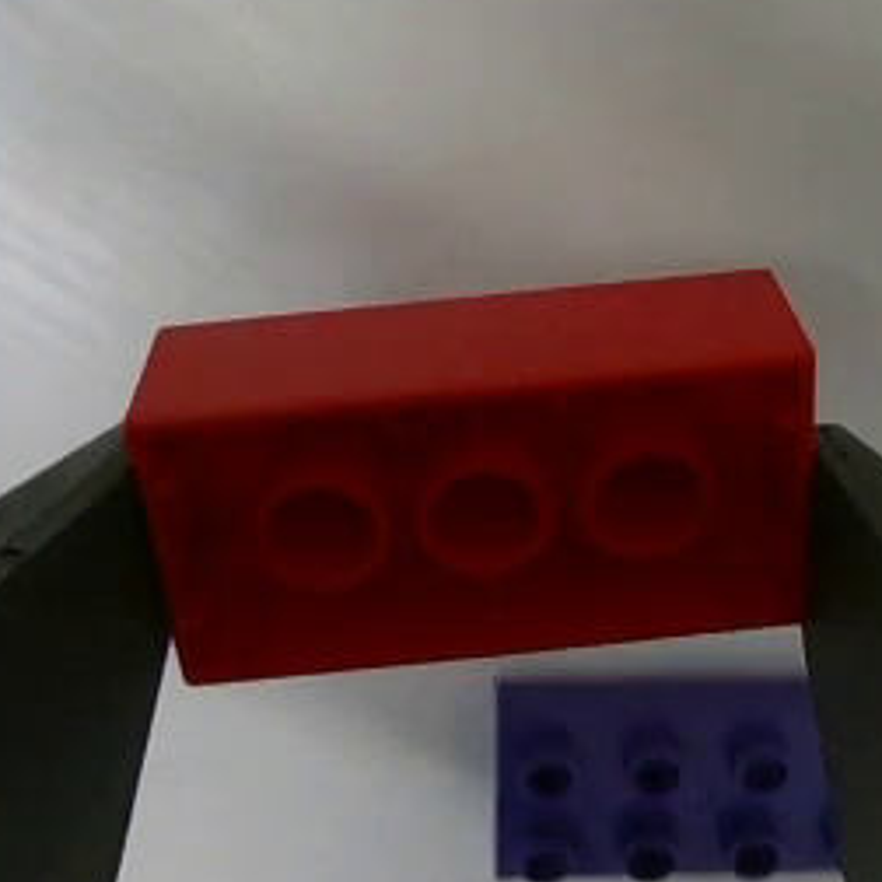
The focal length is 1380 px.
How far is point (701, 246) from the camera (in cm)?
18.6
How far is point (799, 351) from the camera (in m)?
0.13
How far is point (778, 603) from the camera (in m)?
0.14
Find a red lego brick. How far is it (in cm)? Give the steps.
Location: (470, 460)
Edge pixels: (147, 510), (815, 443)
Apparent span = √((815 - 147)² + (510 - 443)²) = 671 px
Actual span ≈ 6.4 cm
Distance from the camera = focal length × actual span / apparent span = 1380 × 6.4 / 671 = 13.2 cm
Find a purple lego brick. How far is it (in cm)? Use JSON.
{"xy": [659, 782], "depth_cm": 20.3}
